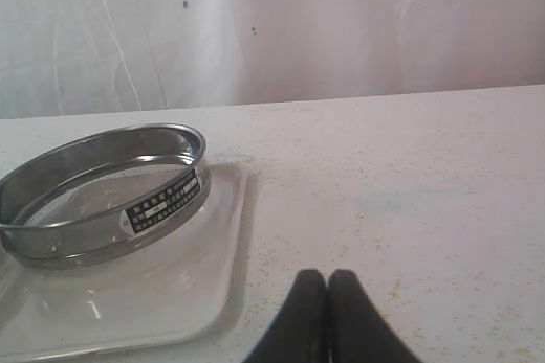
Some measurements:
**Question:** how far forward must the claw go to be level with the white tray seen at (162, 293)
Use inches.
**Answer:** About 10.1in, forward only.

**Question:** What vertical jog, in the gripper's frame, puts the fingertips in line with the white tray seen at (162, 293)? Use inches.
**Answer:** Shift 6.4in down.

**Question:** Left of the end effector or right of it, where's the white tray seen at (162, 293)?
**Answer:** Left, judging by the image.

